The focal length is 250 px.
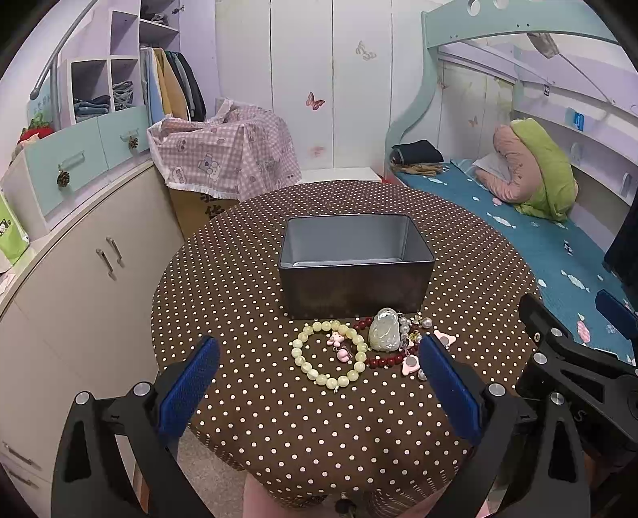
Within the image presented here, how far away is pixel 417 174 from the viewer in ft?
4.81

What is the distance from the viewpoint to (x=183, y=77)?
102.4 cm

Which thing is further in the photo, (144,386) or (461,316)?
(461,316)

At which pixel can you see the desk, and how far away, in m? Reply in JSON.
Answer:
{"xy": [247, 280], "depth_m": 0.309}

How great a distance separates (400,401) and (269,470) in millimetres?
120

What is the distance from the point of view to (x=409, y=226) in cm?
28.2

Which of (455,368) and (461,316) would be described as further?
(461,316)

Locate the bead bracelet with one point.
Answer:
[328, 356]

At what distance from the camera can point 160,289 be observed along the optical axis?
0.984ft

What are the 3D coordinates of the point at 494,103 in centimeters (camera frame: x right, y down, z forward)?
(140.4, -127.8, 133.5)

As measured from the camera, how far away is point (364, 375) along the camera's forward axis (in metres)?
0.20

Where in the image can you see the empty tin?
[355, 264]

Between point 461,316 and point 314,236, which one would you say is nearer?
point 461,316

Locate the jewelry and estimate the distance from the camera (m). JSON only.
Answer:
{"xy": [361, 348], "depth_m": 0.207}

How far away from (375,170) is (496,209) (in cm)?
94.5

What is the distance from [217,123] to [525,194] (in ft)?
6.19

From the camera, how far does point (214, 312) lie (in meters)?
0.27

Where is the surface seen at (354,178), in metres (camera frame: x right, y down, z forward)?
(0.229, -0.521, 1.541)

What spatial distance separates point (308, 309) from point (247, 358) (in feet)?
0.26

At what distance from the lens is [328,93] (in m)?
1.41

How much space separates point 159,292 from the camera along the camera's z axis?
0.29 meters
